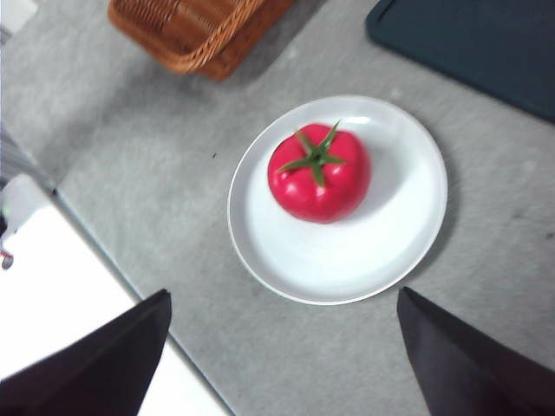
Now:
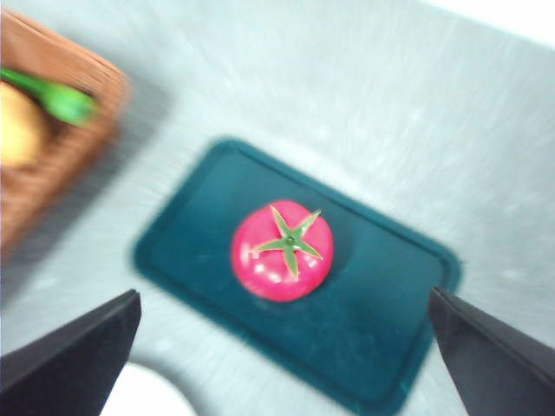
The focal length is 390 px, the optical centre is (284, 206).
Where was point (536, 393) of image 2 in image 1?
on the gripper
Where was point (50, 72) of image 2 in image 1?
out of view
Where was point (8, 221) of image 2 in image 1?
out of view
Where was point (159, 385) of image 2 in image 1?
[393, 117]
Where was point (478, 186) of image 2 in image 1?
out of view
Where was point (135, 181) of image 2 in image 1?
out of view
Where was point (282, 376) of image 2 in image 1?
[523, 116]
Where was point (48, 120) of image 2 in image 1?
out of view
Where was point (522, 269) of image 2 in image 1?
out of view
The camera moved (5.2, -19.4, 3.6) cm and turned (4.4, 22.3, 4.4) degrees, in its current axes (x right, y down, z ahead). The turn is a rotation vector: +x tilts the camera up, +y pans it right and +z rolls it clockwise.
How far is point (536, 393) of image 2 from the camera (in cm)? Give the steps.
Match in image 1: it moves with the camera, so can't triangulate
Depth ≈ 7.7 cm
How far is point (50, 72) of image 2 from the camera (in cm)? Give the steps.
Match in image 1: out of view, so can't triangulate
Depth ≈ 40.8 cm
